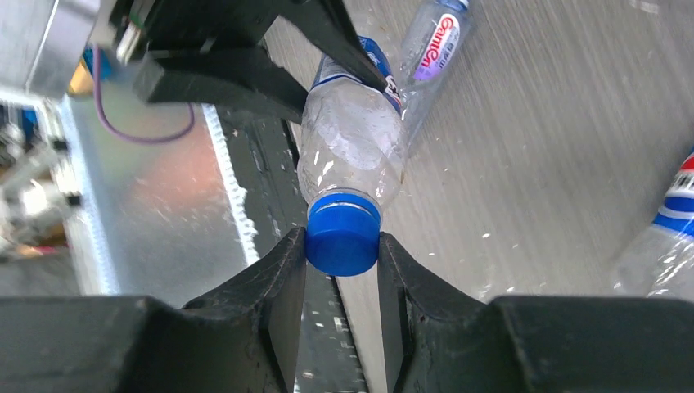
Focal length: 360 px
teleop here, will the blue cap @ <343, 232> fit between the pads at 5cm open?
a: No
b: Yes
b
Depth estimate for the nearly plain bottle @ <439, 26>, please.
a: 32.3cm
b: 46.0cm
c: 22.7cm
a
